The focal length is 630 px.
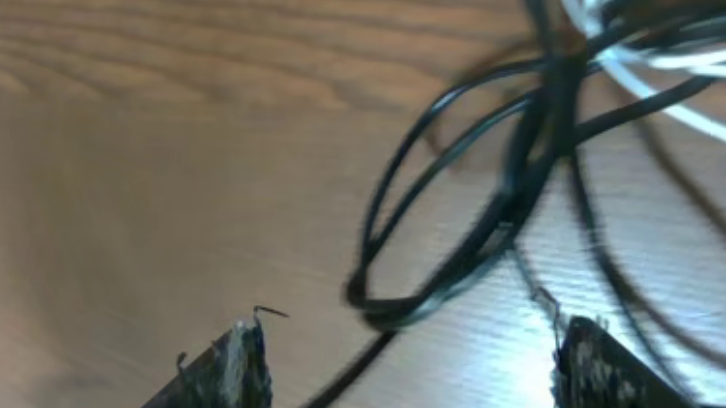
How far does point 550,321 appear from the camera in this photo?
0.242m

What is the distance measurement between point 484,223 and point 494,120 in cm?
4.1

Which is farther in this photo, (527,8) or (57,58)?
(57,58)

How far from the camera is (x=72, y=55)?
1.250 feet

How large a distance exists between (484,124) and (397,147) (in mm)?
41

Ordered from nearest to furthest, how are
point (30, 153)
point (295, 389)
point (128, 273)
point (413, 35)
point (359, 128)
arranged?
point (413, 35)
point (359, 128)
point (295, 389)
point (128, 273)
point (30, 153)

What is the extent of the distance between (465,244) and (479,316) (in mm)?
30

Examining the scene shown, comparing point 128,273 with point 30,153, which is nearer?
point 128,273

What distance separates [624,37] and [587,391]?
164 millimetres

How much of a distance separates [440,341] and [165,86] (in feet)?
0.648

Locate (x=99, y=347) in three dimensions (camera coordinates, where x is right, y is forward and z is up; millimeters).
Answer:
(-167, 417, -91)

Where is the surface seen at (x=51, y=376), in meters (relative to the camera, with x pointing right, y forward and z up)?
(-0.216, 0.456, -0.119)

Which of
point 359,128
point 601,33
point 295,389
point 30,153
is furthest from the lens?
point 30,153

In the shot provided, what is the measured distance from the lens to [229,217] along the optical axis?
1.082ft

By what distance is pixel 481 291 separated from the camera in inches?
10.10

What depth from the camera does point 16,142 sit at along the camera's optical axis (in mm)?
431

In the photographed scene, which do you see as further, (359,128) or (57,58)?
(57,58)

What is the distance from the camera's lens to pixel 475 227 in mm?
253

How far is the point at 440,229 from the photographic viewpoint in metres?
0.262

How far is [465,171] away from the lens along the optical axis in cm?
25.1

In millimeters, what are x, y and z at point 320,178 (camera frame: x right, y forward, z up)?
(-19, 293, 12)

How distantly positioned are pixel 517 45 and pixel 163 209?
0.727 feet

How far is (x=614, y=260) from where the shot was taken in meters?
0.224
